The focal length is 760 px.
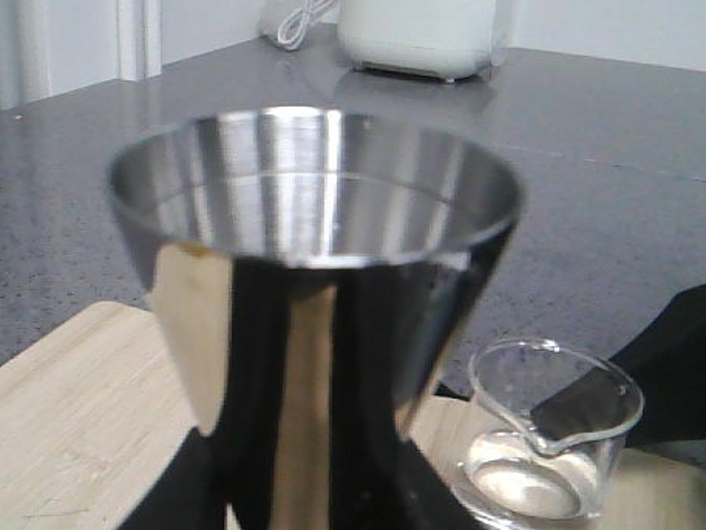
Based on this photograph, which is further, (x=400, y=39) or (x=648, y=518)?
(x=400, y=39)

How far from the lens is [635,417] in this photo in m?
0.228

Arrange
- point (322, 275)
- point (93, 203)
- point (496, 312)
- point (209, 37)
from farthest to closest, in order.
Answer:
point (209, 37) → point (93, 203) → point (496, 312) → point (322, 275)

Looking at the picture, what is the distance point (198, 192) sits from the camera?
9.9 cm

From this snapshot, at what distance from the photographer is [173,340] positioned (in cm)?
8.0

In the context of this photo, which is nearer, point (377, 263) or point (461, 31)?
point (377, 263)

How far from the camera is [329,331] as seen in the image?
2.82 inches

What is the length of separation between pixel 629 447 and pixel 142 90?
66.7 cm

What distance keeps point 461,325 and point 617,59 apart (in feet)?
4.038

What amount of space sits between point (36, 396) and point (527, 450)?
18.7cm

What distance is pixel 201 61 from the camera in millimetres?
971

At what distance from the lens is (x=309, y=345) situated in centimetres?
7.2

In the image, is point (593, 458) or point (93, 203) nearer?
point (593, 458)

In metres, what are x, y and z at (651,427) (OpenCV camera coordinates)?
(0.104, 0.057, 0.277)

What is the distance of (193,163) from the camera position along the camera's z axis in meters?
0.098

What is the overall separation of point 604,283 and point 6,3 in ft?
1.913

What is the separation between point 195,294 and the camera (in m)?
0.072

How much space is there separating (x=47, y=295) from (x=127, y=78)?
1.711ft

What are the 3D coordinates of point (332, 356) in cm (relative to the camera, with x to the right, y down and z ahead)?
(-0.2, 0.9, 7.4)

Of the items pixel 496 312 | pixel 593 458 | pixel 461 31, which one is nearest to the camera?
pixel 593 458

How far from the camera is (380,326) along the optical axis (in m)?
0.073

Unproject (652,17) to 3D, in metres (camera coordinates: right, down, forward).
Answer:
(0.441, -0.366, 1.171)

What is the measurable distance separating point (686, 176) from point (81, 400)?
58.5cm
